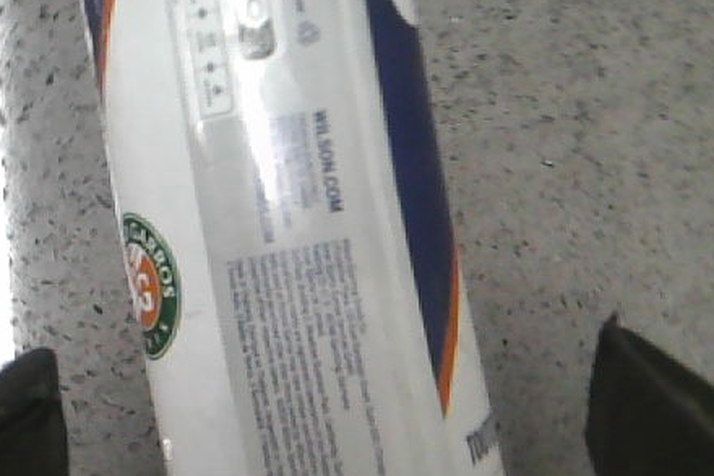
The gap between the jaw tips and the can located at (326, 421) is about 0.5 in.
